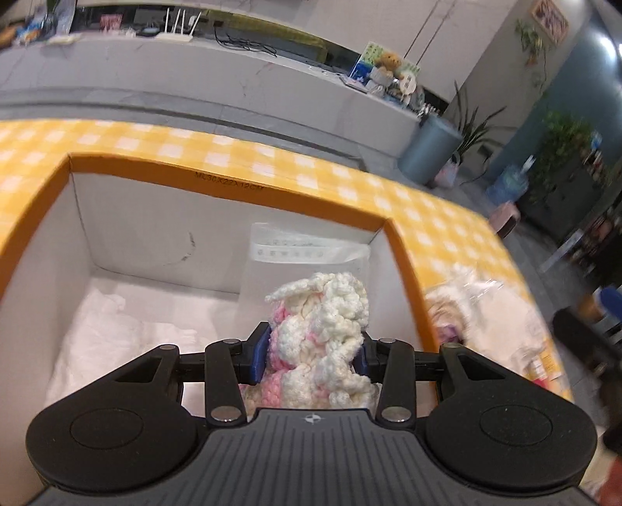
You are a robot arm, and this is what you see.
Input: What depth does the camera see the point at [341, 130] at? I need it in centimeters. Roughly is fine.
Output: I'd say 150 cm.
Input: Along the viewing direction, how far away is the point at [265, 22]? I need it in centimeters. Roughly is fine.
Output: Approximately 115 cm.
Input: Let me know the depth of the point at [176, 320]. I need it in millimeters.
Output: Estimated at 187 mm.
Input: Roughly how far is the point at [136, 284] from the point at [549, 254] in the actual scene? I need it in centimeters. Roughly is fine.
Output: My estimate is 315 cm.
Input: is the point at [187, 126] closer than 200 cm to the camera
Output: Yes.
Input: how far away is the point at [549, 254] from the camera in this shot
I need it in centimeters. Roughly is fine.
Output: It's about 216 cm away.
